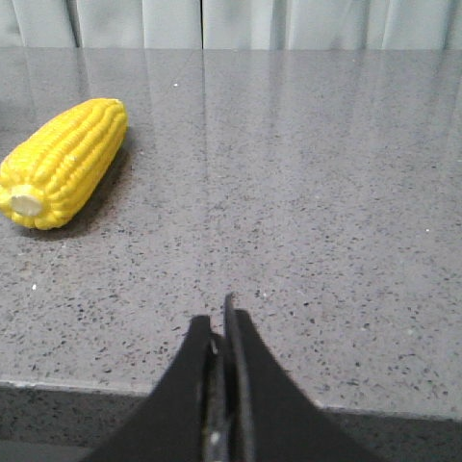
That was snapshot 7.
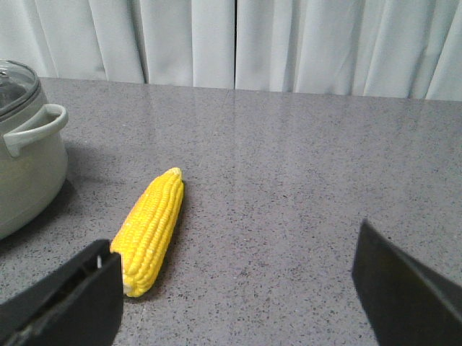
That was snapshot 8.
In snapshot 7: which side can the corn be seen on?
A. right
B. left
B

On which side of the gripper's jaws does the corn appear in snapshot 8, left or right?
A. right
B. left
B

